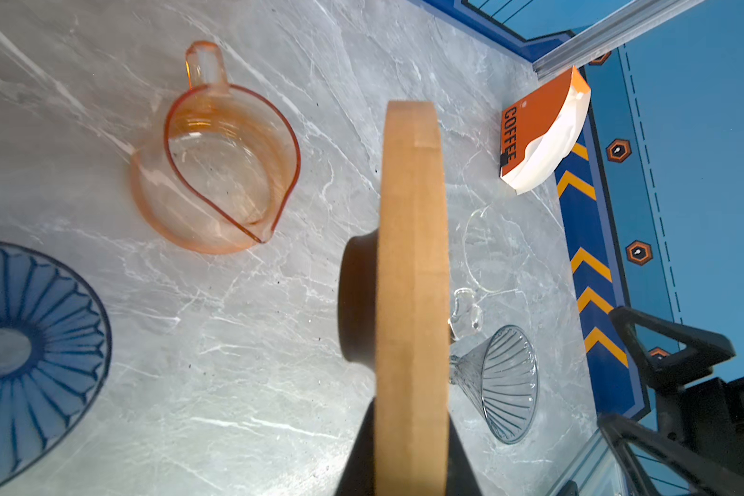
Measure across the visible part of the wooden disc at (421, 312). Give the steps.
Actual size ≈ 1.2 cm
Edges: (376, 312), (449, 312)
Size in pixels = 449 − 376 = 73 px
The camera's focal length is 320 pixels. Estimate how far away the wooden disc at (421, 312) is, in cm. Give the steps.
Distance = focal length × actual size / size in pixels = 320 × 1.2 / 73 = 5.3 cm
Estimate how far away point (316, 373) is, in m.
0.290
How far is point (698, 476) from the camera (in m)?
0.167
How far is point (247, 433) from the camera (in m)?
0.248
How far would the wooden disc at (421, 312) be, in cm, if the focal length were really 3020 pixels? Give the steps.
Distance = focal length × actual size / size in pixels = 3020 × 1.2 / 73 = 49.6 cm
